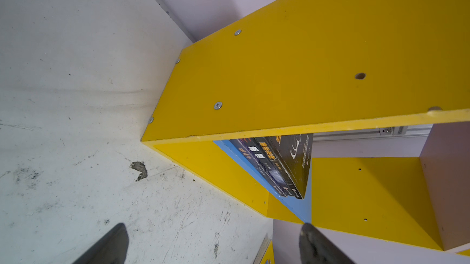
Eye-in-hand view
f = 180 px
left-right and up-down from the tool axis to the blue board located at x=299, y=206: right: 8.3 inches; down: 10.7 inches
